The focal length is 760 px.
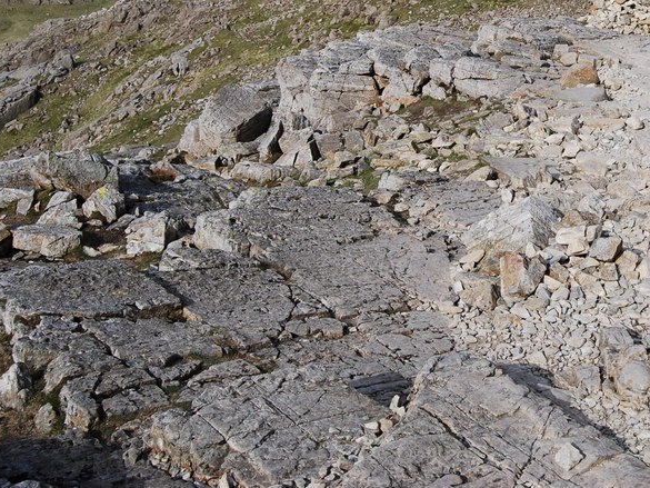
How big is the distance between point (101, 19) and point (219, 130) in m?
51.9

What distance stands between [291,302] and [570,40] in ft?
64.4

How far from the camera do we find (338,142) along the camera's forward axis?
2712 cm

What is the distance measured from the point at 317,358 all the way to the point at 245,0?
5654 cm

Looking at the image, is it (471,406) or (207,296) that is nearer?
(471,406)

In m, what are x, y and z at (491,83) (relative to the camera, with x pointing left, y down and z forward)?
(-5.87, -5.64, 26.73)

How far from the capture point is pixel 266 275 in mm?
16560

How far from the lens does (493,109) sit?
25.6 meters

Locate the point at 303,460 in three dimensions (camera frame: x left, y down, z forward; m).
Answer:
(0.29, 2.95, 10.29)

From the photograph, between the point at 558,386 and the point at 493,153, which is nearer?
the point at 558,386

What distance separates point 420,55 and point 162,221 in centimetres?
1445

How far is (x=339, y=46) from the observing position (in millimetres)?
32951

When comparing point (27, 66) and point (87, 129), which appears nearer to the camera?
point (87, 129)

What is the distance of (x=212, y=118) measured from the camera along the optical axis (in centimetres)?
3199

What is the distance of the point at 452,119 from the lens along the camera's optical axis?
85.4 feet

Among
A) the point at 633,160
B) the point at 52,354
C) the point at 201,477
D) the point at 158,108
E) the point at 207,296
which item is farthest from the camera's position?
the point at 158,108

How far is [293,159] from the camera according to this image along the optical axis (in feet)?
87.5

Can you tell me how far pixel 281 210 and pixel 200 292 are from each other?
4711 millimetres

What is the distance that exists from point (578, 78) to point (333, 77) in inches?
370

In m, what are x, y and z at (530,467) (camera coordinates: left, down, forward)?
(-2.62, 2.85, 9.67)

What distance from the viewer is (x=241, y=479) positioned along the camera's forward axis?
10078mm

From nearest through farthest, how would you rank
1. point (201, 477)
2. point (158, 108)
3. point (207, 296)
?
1. point (201, 477)
2. point (207, 296)
3. point (158, 108)

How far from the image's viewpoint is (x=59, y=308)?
1424 cm
